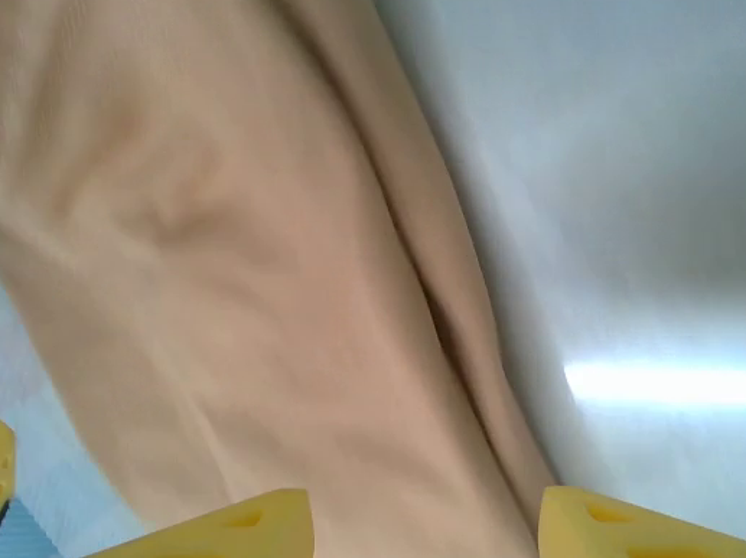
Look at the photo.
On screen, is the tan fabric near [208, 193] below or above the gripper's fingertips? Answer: Above.
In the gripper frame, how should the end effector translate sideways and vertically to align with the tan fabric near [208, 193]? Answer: Left: 5.7cm / up: 3.2cm.
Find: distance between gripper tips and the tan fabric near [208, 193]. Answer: Around 10.3cm.
